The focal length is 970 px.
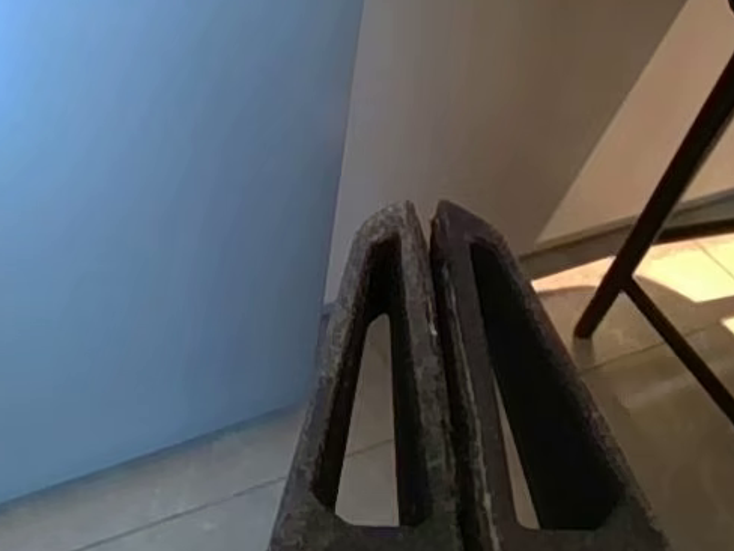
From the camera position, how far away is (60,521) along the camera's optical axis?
3.628ft

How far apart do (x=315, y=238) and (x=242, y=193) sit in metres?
0.125

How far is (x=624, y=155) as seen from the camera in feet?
4.562

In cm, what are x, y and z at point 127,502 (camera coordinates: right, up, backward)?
(-28.1, -26.2, -113.6)

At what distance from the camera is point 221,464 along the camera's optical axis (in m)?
1.192

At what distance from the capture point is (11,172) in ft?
2.649

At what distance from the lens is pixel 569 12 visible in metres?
1.142

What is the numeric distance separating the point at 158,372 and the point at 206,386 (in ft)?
0.254

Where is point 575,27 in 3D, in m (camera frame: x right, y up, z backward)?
(0.244, 0.294, -1.162)

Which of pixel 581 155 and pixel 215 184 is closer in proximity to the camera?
pixel 215 184

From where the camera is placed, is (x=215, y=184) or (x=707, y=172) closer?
(x=215, y=184)

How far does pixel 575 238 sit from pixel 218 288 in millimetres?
653

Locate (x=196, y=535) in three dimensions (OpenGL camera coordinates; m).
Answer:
(-0.197, -0.296, -1.121)

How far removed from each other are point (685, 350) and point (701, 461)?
0.163 m

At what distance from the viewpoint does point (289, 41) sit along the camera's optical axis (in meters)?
0.863

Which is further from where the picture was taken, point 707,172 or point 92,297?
point 707,172

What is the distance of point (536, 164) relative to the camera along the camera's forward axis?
51.37 inches

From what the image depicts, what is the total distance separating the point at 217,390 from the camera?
44.96 inches

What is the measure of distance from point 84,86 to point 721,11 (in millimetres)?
864

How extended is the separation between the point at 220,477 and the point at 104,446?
0.490 ft

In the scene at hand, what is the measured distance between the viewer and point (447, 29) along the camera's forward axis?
1.058 metres
